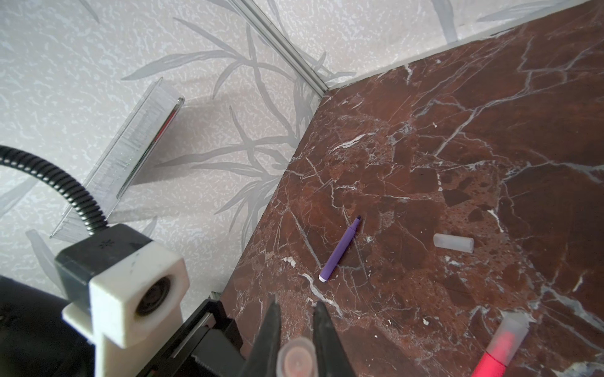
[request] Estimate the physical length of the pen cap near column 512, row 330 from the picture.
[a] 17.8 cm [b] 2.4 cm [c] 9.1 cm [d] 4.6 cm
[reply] [d] 4.6 cm
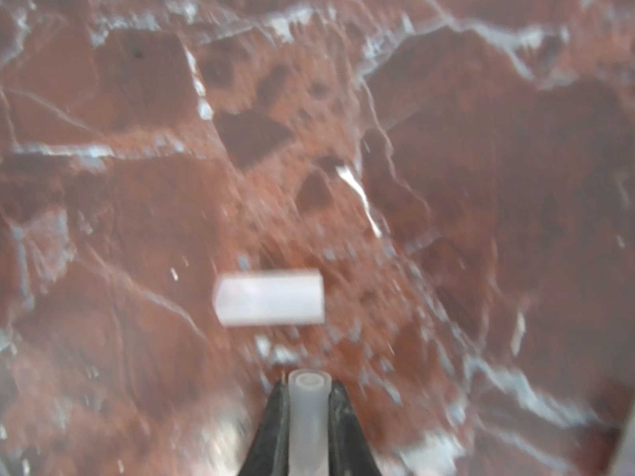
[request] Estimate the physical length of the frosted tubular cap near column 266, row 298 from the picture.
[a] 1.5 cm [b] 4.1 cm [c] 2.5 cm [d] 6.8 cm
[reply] [b] 4.1 cm
